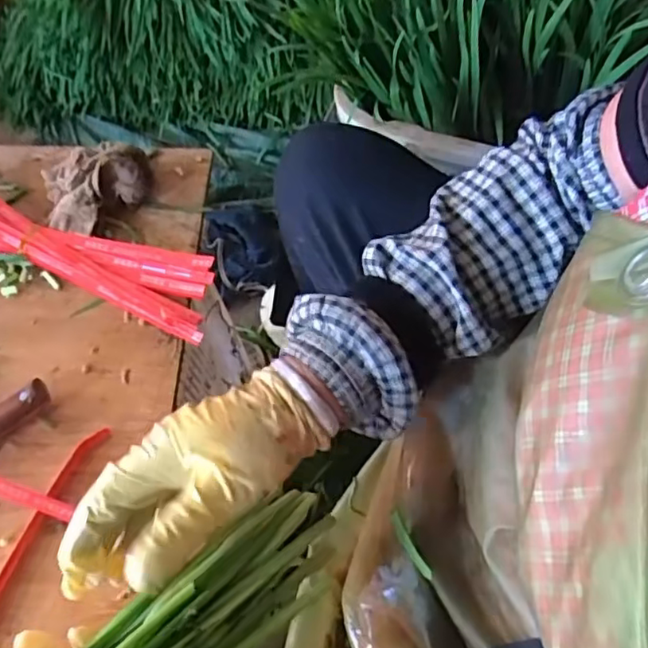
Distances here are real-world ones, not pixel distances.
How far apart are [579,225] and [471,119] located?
0.400 metres

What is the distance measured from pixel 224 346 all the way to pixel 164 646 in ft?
1.670

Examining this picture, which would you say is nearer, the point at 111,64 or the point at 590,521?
the point at 590,521

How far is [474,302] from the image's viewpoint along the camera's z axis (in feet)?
1.155

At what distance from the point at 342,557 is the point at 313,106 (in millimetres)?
951

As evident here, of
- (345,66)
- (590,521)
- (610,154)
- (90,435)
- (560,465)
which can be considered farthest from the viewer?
(345,66)

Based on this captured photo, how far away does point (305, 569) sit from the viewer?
37.9 centimetres

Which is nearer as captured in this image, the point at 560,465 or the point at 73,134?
the point at 560,465

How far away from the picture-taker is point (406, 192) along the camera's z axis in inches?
19.45

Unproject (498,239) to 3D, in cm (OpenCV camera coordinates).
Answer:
(10.3, -5.0, 35.1)

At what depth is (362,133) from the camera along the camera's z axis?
522 mm

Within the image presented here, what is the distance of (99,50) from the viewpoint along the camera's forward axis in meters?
1.111

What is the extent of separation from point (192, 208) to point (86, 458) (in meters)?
0.272

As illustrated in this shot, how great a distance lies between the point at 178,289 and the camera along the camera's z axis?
1.868ft

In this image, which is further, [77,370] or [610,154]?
[77,370]

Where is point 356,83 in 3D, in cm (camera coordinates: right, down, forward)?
(3.6, -26.7, 66.9)

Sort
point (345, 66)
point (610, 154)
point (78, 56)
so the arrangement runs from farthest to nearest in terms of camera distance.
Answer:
point (78, 56), point (345, 66), point (610, 154)

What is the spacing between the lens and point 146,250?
0.583m

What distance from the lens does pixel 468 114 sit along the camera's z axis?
0.690 m

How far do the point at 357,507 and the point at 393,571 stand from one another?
10.8 cm

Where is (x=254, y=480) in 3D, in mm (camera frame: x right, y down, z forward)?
(-34, 77, 300)

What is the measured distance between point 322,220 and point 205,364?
10.71 inches

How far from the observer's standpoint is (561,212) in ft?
1.129
